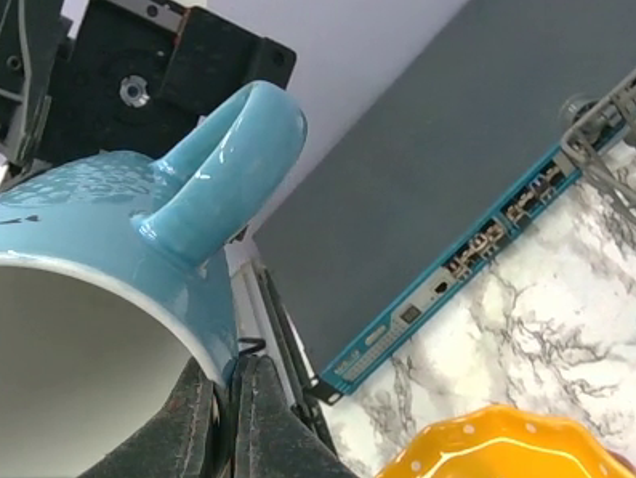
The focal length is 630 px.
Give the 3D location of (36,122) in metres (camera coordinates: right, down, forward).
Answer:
(-0.111, -0.046, 0.241)

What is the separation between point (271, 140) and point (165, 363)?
0.079m

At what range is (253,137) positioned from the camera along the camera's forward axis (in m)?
0.122

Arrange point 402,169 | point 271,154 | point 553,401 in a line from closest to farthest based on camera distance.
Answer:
point 271,154 → point 553,401 → point 402,169

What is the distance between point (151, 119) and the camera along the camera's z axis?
33.0 cm

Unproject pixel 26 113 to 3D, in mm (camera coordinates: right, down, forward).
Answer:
(-113, -49, 238)

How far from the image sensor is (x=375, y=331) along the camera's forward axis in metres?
0.567

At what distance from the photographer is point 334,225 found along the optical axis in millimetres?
698

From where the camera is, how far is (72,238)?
0.380 feet

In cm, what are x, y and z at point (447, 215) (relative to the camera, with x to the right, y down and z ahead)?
(11.5, -2.0, 57.9)

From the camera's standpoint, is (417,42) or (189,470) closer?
(189,470)

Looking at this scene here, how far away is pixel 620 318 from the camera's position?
0.456m

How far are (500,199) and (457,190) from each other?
0.053 m

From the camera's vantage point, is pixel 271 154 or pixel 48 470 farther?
pixel 48 470

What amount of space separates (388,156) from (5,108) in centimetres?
47.2

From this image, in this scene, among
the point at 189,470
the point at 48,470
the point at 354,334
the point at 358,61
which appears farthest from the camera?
the point at 358,61

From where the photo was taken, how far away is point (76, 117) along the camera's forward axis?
31.4 centimetres

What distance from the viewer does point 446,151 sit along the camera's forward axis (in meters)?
0.632

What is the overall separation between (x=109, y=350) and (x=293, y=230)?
1.916ft

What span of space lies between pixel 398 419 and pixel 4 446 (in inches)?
16.86

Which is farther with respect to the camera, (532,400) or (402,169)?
(402,169)

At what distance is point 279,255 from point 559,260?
1.071 feet

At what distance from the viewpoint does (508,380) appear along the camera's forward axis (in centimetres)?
48.7
